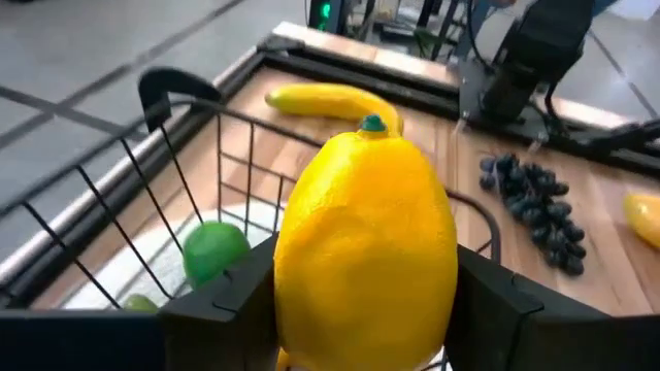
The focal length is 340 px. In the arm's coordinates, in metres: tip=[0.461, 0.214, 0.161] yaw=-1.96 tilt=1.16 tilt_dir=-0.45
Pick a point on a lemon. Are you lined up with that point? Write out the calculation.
Lemon: pixel (367, 259)
Going straight down, the gripper lands at: (363, 246)
Offset right in the picture ~ -0.007 m
Offset up in the picture ~ -0.026 m
Picture right, in the arm's axes = (cos(yaw), sin(yaw)) = (cos(-1.96), sin(-1.96)) = (-0.379, -0.925)
Picture up, in the arm's axes = (-sin(yaw), cos(yaw)) = (0.925, -0.379)
Move = offset right * picture right + offset up * picture up = -0.007 * (-0.379, -0.925) + (-0.026) * (0.925, -0.379) = (-0.021, 0.016) m
New position = tip + move = (0.461, 0.214) + (-0.021, 0.016) = (0.440, 0.230) m
Distance to move = sqrt((-0.021)**2 + 0.016**2) = 0.026 m
Lined up (within 0.02 m)? 0.026 >= 0.02, so no
